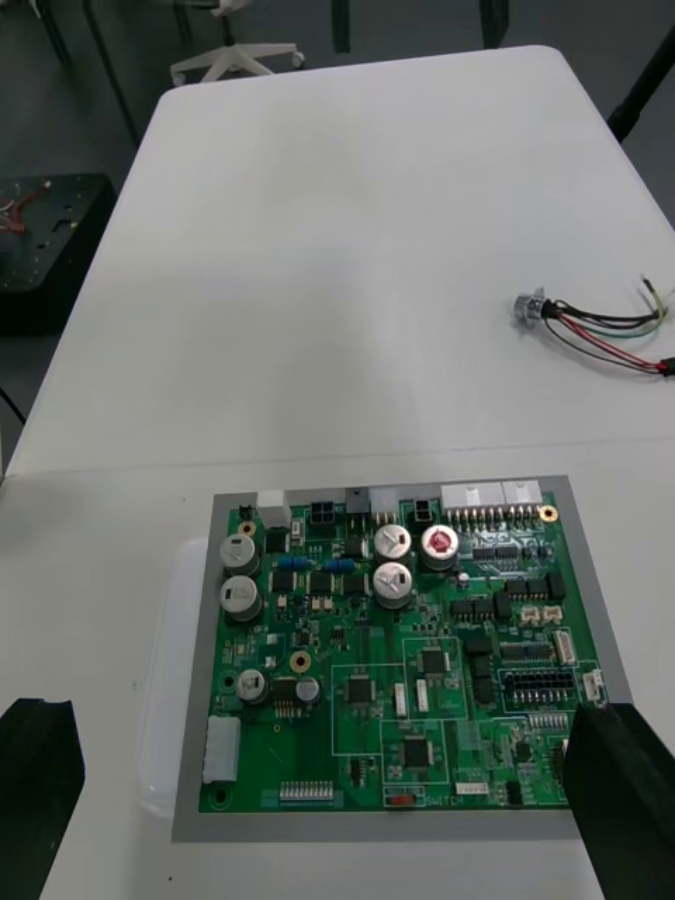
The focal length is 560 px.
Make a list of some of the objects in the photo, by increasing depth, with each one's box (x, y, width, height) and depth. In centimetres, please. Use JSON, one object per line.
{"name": "green circuit board", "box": [200, 494, 406, 320], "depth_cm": 23.8}
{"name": "metal connector with wires", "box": [513, 276, 162, 101], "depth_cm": 55.1}
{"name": "white chair base", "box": [170, 44, 135, 42], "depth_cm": 263.3}

